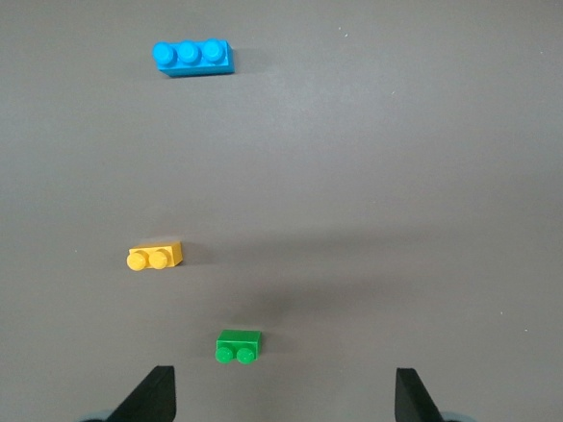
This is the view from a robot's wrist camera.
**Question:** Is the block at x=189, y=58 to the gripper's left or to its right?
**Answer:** left

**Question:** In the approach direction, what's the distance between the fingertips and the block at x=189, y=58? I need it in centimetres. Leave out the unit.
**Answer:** 33.4

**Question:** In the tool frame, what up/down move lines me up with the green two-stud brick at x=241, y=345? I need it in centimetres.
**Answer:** down 13.9

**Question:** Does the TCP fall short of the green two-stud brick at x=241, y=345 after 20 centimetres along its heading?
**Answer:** yep

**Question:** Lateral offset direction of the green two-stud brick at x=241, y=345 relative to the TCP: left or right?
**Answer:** left

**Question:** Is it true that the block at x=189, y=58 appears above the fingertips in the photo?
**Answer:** yep

